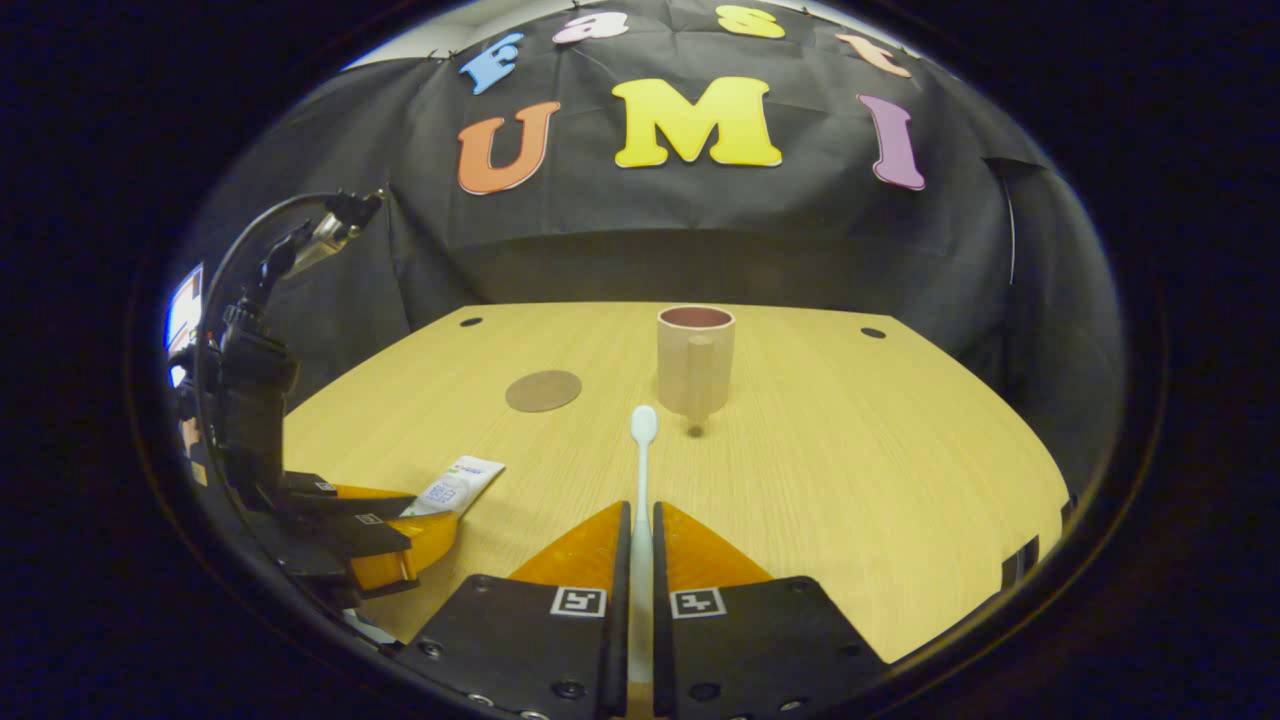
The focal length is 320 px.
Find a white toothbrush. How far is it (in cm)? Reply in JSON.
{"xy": [642, 418], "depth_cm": 20.0}
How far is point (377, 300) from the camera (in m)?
0.622
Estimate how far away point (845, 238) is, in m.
0.506
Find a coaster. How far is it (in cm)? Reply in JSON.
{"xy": [548, 388], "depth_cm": 36.3}
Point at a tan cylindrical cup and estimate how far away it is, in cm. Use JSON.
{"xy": [682, 378], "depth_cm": 28.7}
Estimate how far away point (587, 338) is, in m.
0.496
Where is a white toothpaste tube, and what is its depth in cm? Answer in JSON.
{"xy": [455, 488], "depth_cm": 18.9}
